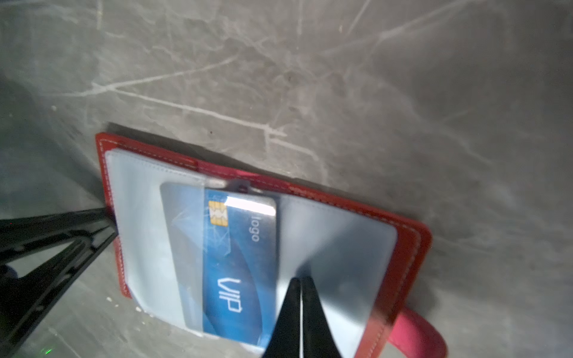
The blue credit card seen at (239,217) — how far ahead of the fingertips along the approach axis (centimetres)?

0.8 centimetres

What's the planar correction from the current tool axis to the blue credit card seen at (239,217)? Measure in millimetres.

25 millimetres left / 33 millimetres up

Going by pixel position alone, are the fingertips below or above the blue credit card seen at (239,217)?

below

